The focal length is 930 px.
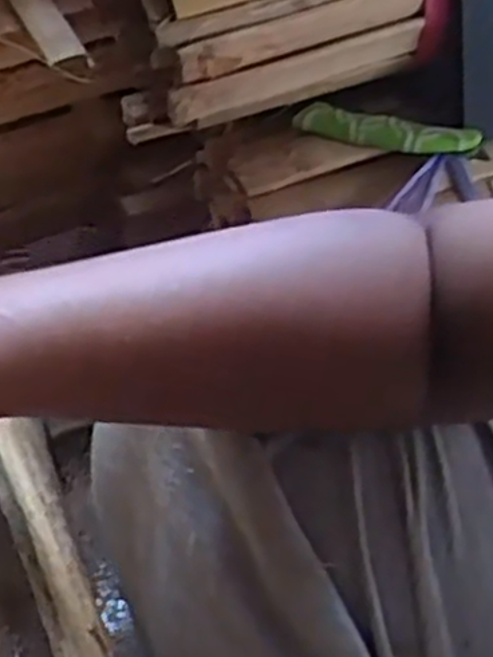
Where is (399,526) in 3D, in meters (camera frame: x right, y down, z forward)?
(0.065, 0.084, 0.404)

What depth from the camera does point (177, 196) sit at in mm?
633

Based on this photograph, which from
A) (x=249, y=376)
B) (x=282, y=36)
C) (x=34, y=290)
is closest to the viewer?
(x=34, y=290)

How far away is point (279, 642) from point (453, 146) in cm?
27.7

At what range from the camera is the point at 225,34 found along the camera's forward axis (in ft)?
1.468

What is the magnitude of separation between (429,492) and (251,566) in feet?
0.276

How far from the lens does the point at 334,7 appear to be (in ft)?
1.516

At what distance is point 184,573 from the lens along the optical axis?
0.406 metres

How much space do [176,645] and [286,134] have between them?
10.94 inches

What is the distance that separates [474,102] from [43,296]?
0.321 meters

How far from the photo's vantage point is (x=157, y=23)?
0.444 m

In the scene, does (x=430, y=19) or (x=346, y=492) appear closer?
(x=346, y=492)

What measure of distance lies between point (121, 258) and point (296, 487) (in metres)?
0.130

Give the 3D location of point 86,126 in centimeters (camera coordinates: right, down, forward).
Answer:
(-12.3, -15.5, 70.4)

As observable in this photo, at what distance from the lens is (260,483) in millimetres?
395

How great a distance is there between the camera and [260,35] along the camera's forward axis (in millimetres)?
455

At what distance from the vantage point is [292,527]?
0.388 metres

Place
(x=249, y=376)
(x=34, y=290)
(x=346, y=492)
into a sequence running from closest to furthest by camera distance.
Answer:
1. (x=34, y=290)
2. (x=249, y=376)
3. (x=346, y=492)

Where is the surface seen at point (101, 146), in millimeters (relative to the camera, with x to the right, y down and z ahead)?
(-113, -141, 713)

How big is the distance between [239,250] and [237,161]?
6.40 inches

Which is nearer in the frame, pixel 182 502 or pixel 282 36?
pixel 182 502

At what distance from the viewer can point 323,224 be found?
39.1cm

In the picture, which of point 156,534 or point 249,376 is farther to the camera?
point 156,534
